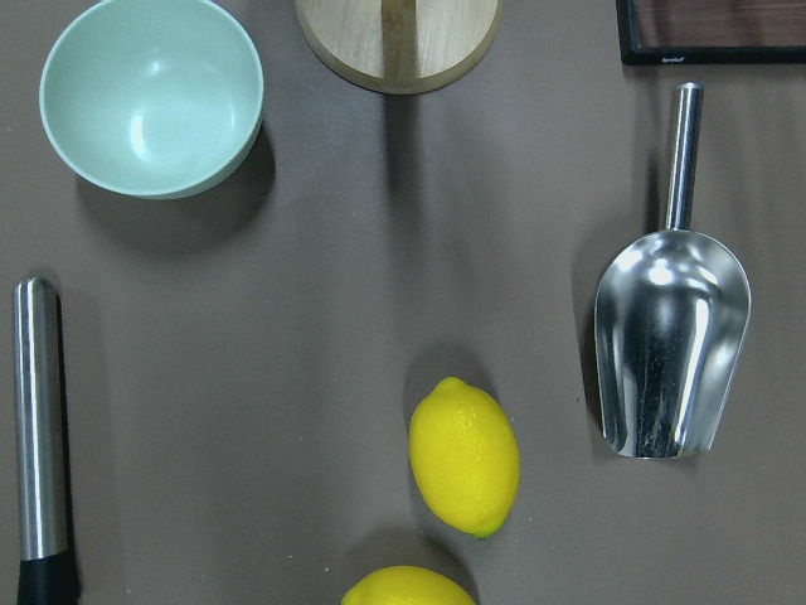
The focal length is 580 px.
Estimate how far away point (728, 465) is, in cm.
38.6
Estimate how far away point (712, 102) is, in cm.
42.3
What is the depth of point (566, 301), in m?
0.399
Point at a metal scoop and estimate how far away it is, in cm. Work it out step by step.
Position in the image: (673, 296)
Edges: (606, 270), (743, 270)
Apparent size = 743 - 606 = 137 px
True size ~ 8.3 cm
Depth = focal length * true size / apparent size = 580 * 8.3 / 137 = 35.1 cm
